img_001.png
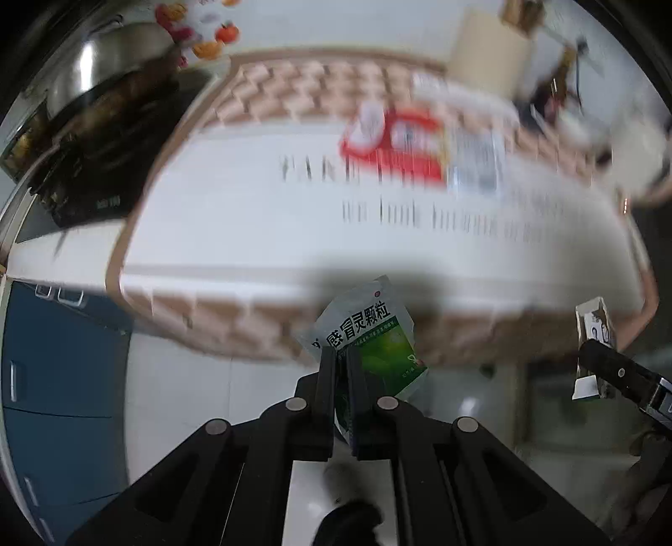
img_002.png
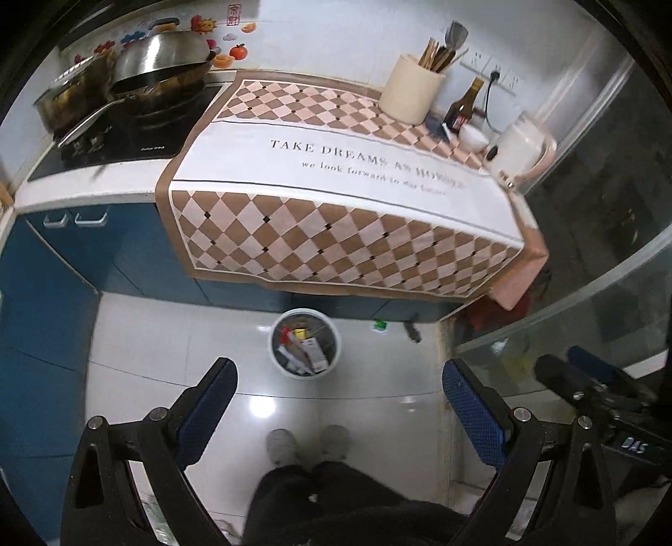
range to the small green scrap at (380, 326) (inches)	45.2
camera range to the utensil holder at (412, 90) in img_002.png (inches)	22.6
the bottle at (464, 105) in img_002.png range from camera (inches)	25.3
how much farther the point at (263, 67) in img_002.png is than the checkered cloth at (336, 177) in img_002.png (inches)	5.7
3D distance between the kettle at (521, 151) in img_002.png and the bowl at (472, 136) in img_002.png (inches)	7.7
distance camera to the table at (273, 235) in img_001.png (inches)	10.2
